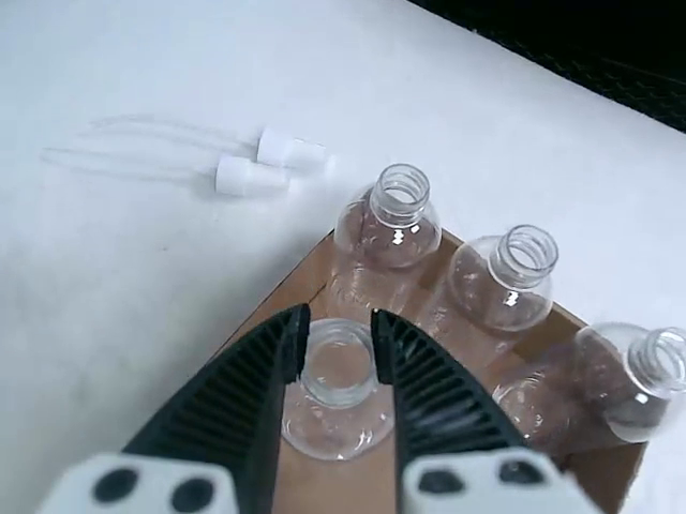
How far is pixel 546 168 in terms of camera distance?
42.6 cm

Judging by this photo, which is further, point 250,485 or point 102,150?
point 102,150

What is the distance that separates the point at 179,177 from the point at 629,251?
0.362 metres

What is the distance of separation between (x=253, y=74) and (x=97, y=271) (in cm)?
21.1

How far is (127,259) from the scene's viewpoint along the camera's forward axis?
1.048 ft

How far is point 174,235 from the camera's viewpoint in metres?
0.333

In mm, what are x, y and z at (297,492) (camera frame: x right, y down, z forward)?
(-31, 137, 283)

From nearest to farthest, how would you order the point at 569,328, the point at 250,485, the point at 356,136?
the point at 250,485
the point at 569,328
the point at 356,136

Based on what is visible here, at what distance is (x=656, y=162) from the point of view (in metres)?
0.459

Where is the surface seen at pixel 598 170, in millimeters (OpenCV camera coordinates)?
(223, -78, 436)

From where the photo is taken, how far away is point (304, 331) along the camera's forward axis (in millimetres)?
132

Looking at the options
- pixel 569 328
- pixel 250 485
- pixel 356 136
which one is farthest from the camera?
pixel 356 136

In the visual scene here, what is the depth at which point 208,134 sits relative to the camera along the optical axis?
0.378m

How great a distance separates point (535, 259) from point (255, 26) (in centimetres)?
34.9

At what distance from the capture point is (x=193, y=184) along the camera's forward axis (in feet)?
1.163

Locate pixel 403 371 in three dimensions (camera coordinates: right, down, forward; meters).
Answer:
(0.012, 0.025, 0.108)

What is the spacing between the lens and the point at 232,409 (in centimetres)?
9.5

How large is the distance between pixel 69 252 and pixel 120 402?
0.350ft

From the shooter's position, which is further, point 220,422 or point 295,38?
point 295,38

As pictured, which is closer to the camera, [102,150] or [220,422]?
[220,422]

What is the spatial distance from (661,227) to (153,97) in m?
0.439

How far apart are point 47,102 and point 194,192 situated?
13.9 cm

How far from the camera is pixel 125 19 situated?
0.425m
